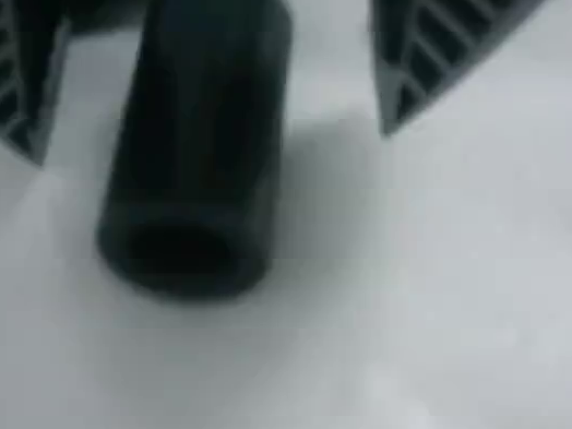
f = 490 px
**Camera distance of the spot at (438, 22)?**
around 74 mm

**What's the straight distance from the spot at (408, 15) over to the spot at (404, 99)?**
around 19 mm

**What's the distance from my viewpoint to the spot at (400, 51)?**
around 81 mm

**More than 38 mm between the camera and the spot at (444, 16)?**
yep

